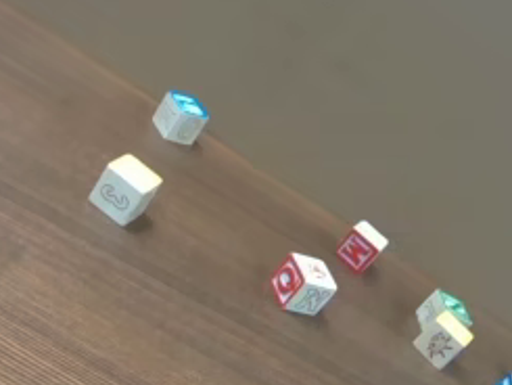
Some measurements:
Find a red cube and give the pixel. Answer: (301,283)
